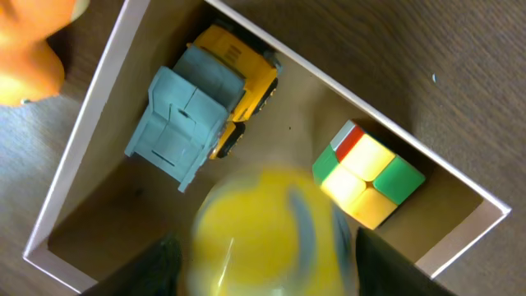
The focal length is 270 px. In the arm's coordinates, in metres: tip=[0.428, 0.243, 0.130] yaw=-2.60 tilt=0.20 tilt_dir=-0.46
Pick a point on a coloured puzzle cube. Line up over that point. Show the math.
Coloured puzzle cube: pixel (364, 175)
Spot straight below the gripper: (260, 244)
Offset right in the picture ≈ 0.058 m
Offset up in the picture ≈ -0.005 m (measured in the arm's xy plane; from this camera angle, the point appears above the landing spot)
Picture right, in the arm's axes = (cos(yaw), sin(yaw)) = (cos(-2.60), sin(-2.60)) = (-0.857, -0.516)
Picture up, in the arm's axes = (-sin(yaw), cos(yaw)) = (0.516, -0.857)
Move = offset right × picture right + offset up × picture up = 0.058 × (-0.857, -0.516) + (-0.005) × (0.516, -0.857) = (-0.052, -0.026) m
New position = tip + move = (0.428, 0.243) + (-0.052, -0.026) = (0.376, 0.217) m
Distance to move = √((-0.052)² + (-0.026)²) = 0.058 m
Lined up to begin with (within 0.02 m)? 0.058 ≥ 0.02, so no
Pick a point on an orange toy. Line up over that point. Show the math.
Orange toy: pixel (34, 19)
Spot straight below the gripper: (260, 244)
Offset right in the picture ≈ -0.163 m
Offset up in the picture ≈ 0.094 m
Picture right, in the arm's axes = (cos(yaw), sin(yaw)) = (cos(-2.60), sin(-2.60)) = (-0.857, -0.516)
Picture up, in the arm's axes = (-sin(yaw), cos(yaw)) = (0.516, -0.857)
Move = offset right × picture right + offset up × picture up = -0.163 × (-0.857, -0.516) + 0.094 × (0.516, -0.857) = (0.188, 0.004) m
New position = tip + move = (0.428, 0.243) + (0.188, 0.004) = (0.616, 0.247) m
Distance to move = √(0.188² + 0.004²) = 0.188 m
Lined up to begin with (within 0.02 m)? 0.188 ≥ 0.02, so no
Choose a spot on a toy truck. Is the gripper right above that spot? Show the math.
Toy truck: pixel (207, 94)
Spot straight below the gripper: (260, 244)
Offset right in the picture ≈ -0.038 m
Offset up in the picture ≈ 0.048 m
Picture right, in the arm's axes = (cos(yaw), sin(yaw)) = (cos(-2.60), sin(-2.60)) = (-0.857, -0.516)
Picture up, in the arm's axes = (-sin(yaw), cos(yaw)) = (0.516, -0.857)
Move = offset right × picture right + offset up × picture up = -0.038 × (-0.857, -0.516) + 0.048 × (0.516, -0.857) = (0.057, -0.022) m
New position = tip + move = (0.428, 0.243) + (0.057, -0.022) = (0.485, 0.221) m
Distance to move = √(0.057² + (-0.022)²) = 0.061 m
Lined up (within 0.02 m)? 0.061 ≥ 0.02, so no
